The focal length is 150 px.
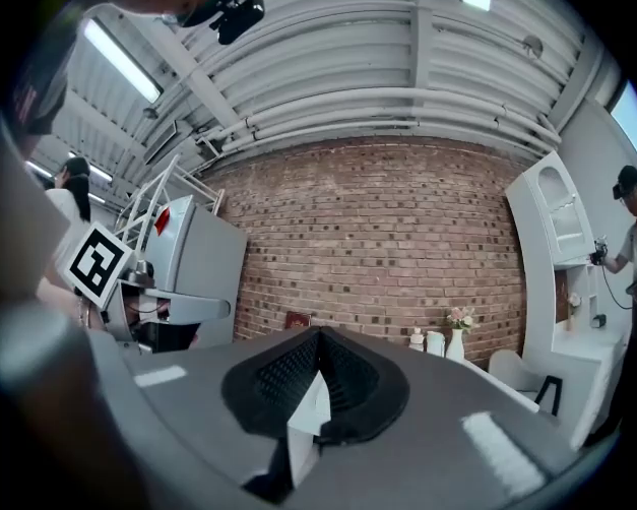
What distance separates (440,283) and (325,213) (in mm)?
899

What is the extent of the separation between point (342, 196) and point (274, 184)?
2.218 ft

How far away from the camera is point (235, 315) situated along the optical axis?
1106 mm

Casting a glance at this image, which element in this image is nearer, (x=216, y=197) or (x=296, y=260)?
(x=296, y=260)

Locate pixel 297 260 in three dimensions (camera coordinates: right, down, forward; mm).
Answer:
(-150, 40, 1071)

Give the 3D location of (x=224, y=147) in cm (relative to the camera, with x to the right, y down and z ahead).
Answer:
(-110.1, -123.0, 138.6)

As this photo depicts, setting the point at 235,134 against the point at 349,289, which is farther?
the point at 235,134

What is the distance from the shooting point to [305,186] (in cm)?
122.1

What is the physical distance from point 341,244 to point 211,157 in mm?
2062

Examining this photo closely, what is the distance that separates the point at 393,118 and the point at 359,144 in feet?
1.313

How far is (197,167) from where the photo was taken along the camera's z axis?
1.681m

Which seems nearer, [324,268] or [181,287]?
[181,287]

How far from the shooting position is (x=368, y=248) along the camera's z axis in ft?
3.131

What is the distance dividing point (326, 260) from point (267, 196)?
828 millimetres

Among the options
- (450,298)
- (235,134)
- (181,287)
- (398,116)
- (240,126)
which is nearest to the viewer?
(181,287)

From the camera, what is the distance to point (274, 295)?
1054 millimetres

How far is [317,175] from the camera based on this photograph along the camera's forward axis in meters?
1.217

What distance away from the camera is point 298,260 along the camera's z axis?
1.070 metres

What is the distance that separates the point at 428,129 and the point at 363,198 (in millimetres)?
1024

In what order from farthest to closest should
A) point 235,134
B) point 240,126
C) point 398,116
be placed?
point 235,134 → point 240,126 → point 398,116

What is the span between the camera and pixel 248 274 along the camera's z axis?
1160 mm

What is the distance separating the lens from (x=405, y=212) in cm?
93.6

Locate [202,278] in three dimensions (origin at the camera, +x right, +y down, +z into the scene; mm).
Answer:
(-682, 144, 778)
